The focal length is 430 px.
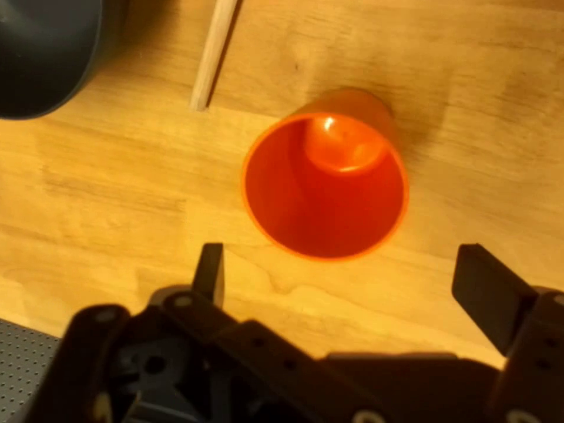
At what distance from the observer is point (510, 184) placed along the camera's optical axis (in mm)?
259

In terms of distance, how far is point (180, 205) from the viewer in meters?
0.333

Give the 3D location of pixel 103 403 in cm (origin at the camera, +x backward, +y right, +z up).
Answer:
(-8.0, -3.4, -3.6)

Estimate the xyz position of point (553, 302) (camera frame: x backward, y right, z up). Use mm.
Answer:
(-118, 72, -24)

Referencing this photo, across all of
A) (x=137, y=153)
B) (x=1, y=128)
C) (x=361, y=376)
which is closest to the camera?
(x=361, y=376)

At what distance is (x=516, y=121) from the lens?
0.241 m

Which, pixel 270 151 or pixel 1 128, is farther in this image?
pixel 1 128

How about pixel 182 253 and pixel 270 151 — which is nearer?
pixel 270 151

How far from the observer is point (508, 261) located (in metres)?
0.284

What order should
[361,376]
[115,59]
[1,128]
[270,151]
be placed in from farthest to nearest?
1. [1,128]
2. [115,59]
3. [270,151]
4. [361,376]

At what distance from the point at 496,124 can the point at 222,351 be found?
21.6cm

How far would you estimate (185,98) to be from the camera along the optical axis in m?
0.286

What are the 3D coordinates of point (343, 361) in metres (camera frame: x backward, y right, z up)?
(-0.095, 0.013, -0.033)

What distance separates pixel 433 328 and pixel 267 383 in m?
0.279

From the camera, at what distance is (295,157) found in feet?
0.869

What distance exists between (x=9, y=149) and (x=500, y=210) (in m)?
0.376

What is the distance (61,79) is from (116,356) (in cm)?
23.2

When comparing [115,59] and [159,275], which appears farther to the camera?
[159,275]

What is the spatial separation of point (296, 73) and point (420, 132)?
81mm

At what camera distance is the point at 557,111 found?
9.18 inches

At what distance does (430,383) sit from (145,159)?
276 millimetres

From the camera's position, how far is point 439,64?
0.236 metres

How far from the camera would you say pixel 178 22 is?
26.2cm
